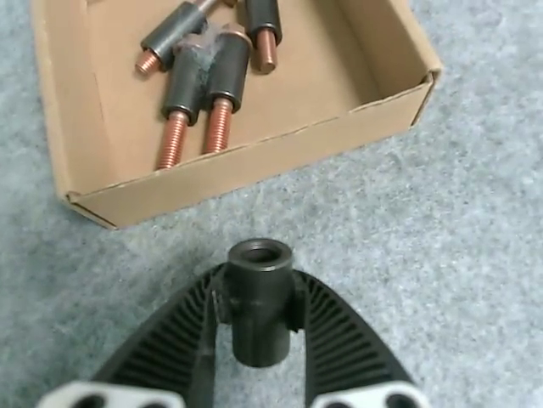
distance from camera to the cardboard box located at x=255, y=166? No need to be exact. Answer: ~16 centimeters
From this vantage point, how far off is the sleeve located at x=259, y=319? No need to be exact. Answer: ~11 centimeters
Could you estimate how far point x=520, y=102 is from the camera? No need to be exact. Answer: ~18 centimeters
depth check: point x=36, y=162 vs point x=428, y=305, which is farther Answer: point x=36, y=162
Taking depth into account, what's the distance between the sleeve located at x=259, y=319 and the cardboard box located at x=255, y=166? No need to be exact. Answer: ~7 centimeters
